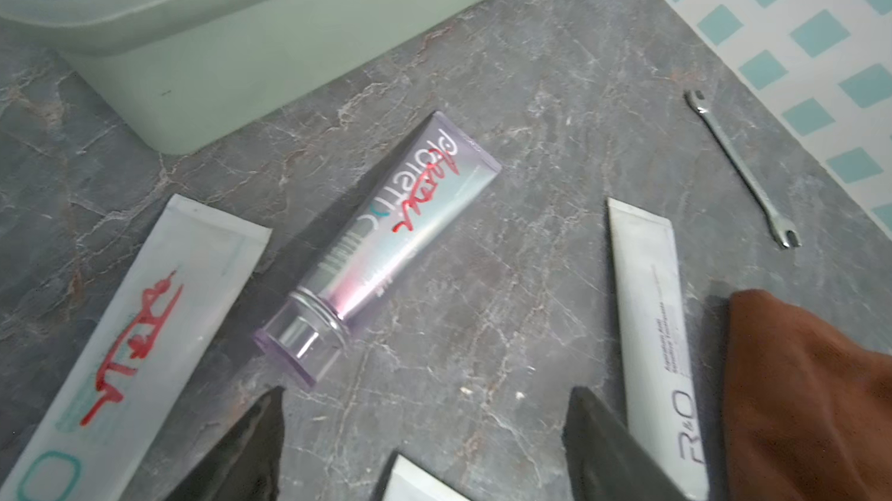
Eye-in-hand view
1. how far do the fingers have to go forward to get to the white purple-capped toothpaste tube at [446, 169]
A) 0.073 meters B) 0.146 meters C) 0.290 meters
B)
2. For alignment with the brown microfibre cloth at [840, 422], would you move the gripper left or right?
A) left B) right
B)
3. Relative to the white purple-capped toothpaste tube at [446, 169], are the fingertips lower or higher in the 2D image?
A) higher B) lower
B)
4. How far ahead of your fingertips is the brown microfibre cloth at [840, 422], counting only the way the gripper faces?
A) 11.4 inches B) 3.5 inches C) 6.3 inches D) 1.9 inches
B)
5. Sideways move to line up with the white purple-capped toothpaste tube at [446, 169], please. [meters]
Right 0.016 meters
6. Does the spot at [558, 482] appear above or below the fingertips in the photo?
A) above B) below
B)
